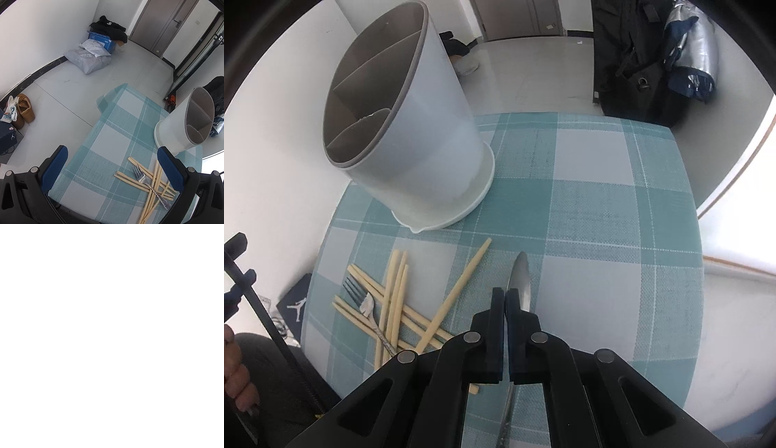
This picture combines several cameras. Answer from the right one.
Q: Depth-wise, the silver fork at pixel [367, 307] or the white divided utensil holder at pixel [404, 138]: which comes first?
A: the white divided utensil holder
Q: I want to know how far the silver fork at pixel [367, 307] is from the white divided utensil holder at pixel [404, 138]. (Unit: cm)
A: 16.2 cm
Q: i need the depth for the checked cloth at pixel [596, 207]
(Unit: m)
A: 0.163 m
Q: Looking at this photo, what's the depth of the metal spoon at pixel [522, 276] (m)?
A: 0.134 m
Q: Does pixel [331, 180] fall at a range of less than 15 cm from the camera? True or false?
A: false
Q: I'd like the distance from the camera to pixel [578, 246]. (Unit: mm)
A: 154 mm
